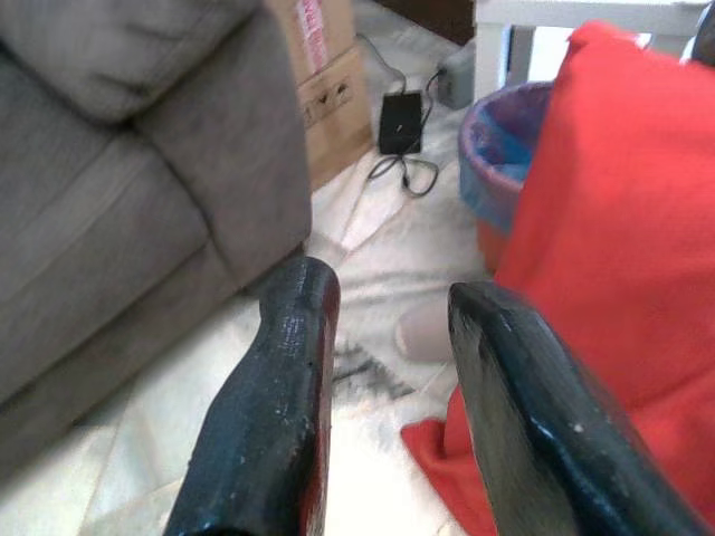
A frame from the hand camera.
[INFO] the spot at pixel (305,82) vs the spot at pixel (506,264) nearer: spot at pixel (506,264)
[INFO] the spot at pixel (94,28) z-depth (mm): 448
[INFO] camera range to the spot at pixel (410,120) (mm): 1053
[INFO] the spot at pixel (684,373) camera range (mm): 263
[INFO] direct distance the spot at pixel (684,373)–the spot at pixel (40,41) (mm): 658
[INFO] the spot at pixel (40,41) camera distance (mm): 491
